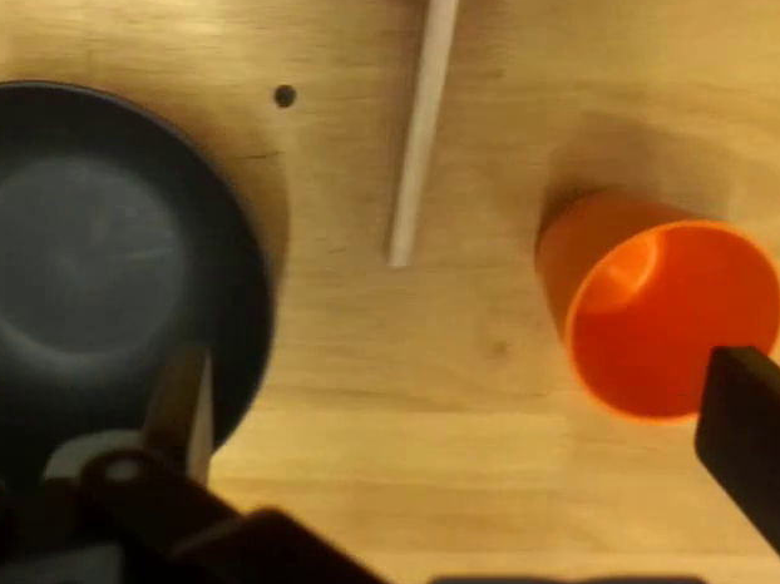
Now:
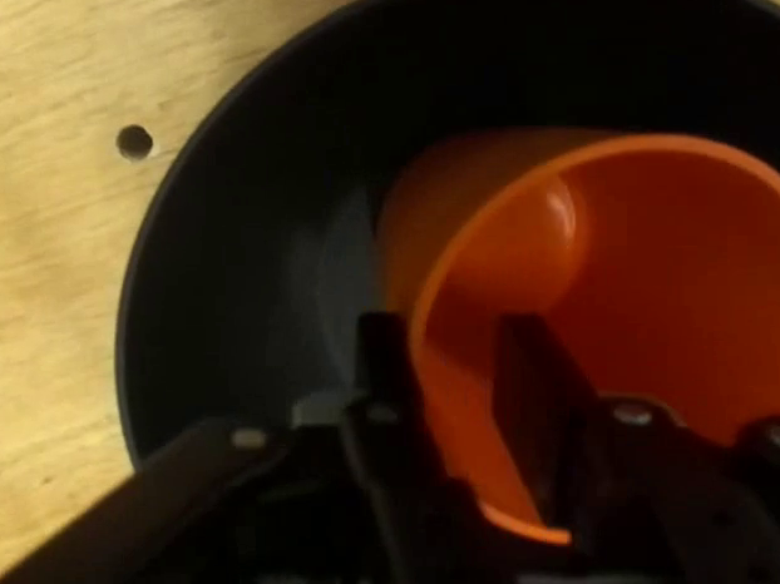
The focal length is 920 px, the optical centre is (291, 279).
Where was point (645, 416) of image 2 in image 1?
on the gripper
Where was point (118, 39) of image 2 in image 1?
out of view
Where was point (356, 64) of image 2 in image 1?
[28, 103]
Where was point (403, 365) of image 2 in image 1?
on the gripper
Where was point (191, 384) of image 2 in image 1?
out of view
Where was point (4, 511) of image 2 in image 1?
out of view
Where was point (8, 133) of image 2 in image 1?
out of view
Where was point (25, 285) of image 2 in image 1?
out of view
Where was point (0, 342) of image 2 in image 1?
out of view
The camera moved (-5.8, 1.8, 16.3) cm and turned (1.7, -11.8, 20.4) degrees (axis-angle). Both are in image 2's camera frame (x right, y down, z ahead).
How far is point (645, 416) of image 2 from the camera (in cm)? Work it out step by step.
Match in image 1: it moves with the camera, so can't triangulate
Estimated depth ≈ 12.7 cm
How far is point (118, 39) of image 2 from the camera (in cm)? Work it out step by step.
Match in image 1: out of view, so can't triangulate
Estimated depth ≈ 24.4 cm
